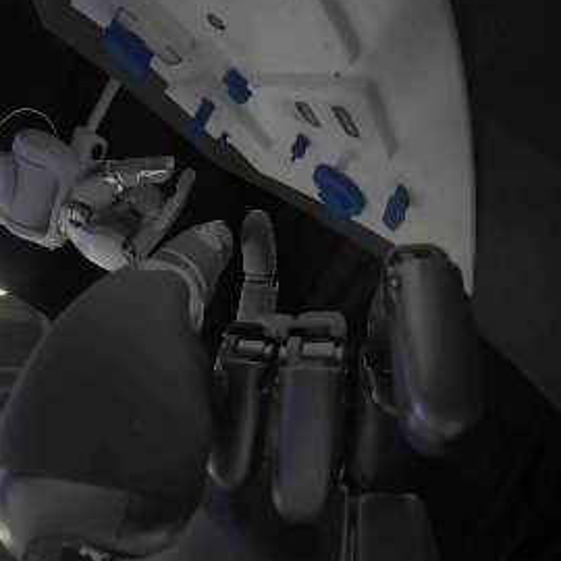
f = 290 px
What's the depth to the spot at (7, 310) (cm)? Use a full sentence.
Answer: Seen from the camera, the spot at (7, 310) lies at a depth of 161.0 cm.
What's the camera's distance to the spot at (50, 260) (cm)? Use a full sentence.
Answer: The spot at (50, 260) is at a depth of 98.2 cm.
Looking at this photo, what's the depth of the spot at (343, 88) (cm)? Use a full sentence.
Answer: The distance between the lens and the spot at (343, 88) is 14.8 cm.
